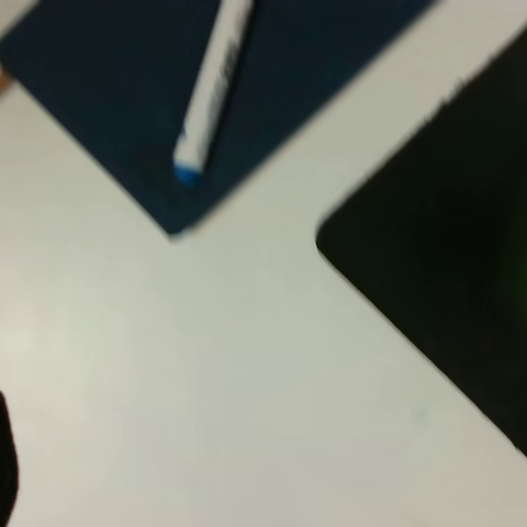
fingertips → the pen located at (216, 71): 277 mm
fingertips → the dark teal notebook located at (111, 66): 299 mm
